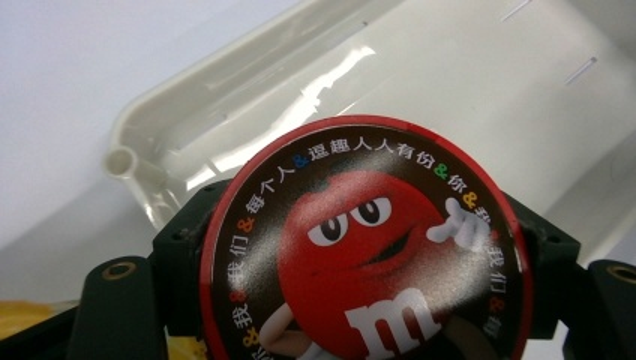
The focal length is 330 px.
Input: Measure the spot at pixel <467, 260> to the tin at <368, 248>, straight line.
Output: About 21mm
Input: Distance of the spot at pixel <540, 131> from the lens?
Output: About 217mm
